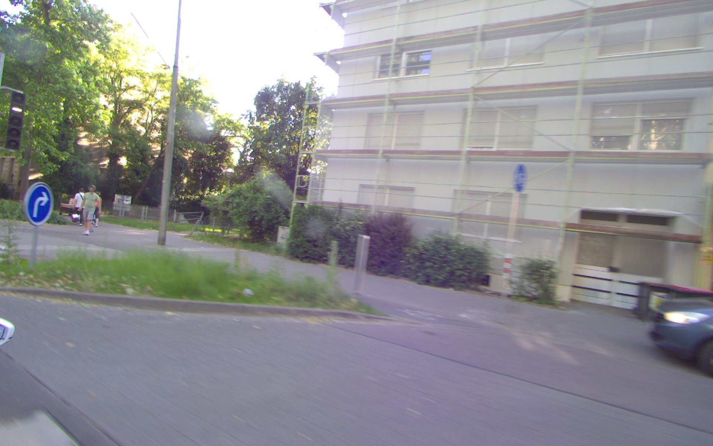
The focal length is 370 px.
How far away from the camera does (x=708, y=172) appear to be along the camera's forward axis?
9.70 meters

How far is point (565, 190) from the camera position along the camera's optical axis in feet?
36.9

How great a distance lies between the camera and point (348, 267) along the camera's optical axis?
43.2 feet

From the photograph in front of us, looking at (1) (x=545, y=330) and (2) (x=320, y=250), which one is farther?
(2) (x=320, y=250)

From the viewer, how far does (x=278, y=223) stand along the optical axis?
55.3 feet

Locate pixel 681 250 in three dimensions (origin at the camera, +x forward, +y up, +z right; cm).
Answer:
(991, -46, 875)

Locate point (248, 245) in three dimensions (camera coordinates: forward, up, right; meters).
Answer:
(16.39, -0.54, -4.88)

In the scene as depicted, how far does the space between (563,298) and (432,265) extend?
13.3 ft

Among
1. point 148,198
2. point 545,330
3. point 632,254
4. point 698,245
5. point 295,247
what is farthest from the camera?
point 148,198

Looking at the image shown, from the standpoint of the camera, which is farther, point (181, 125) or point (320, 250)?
point (181, 125)

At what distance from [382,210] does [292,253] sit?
3.75m

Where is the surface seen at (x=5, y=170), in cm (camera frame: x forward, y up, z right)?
(3302, 543, -3180)

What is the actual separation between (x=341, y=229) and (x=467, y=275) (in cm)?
486

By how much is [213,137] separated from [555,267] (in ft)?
113

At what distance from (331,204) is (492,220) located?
6163mm

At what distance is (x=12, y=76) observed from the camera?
1750 cm

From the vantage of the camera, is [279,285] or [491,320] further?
[491,320]

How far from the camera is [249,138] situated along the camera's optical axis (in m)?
39.6

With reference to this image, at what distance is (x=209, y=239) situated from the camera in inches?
679

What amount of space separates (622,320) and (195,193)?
37929mm

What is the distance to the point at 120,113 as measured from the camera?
32553mm

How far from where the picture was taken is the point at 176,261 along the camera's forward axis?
21.6ft

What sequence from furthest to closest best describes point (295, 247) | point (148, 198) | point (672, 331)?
point (148, 198), point (295, 247), point (672, 331)
